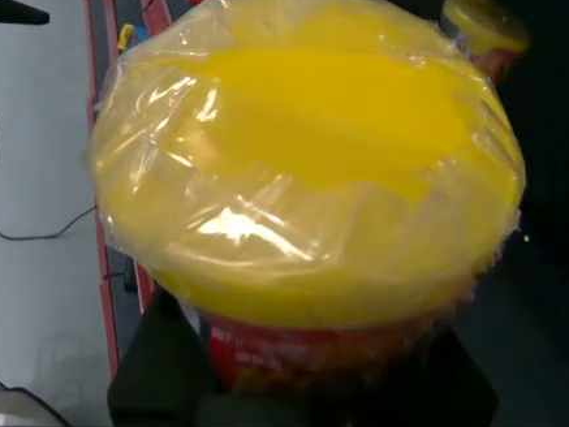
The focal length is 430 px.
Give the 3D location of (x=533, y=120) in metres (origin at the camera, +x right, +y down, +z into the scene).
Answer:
(0.255, -0.097, 0.465)

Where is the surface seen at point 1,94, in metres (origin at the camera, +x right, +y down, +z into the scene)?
(-1.098, -0.464, 1.542)

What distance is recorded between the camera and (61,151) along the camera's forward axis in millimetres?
1451

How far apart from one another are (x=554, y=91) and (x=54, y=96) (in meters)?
1.684

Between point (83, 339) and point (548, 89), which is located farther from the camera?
point (83, 339)

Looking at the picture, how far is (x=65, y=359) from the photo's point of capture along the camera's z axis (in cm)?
108.0

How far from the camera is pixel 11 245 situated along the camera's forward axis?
1.223 metres

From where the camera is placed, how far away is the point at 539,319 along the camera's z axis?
44.2 centimetres

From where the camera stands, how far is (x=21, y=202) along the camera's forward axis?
1.296m

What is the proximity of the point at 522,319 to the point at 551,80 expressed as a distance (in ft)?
0.784

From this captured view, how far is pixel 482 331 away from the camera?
409mm

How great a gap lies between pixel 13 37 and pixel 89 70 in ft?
1.372

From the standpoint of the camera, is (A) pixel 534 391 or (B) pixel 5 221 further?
(B) pixel 5 221

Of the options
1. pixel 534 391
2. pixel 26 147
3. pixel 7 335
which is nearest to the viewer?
pixel 534 391

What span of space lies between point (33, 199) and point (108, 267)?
15.98 inches

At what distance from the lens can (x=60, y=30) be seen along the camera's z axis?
185.5cm

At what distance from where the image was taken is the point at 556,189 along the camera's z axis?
1.467ft

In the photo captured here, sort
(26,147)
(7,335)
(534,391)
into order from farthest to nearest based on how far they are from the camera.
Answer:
(26,147) → (7,335) → (534,391)

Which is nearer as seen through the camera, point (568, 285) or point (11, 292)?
point (568, 285)

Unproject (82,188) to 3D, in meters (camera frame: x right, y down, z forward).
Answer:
(-0.686, -0.085, 1.385)

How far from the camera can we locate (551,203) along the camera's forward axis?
45.0 cm

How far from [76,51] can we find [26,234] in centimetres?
96.8

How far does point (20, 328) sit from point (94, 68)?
1.070m
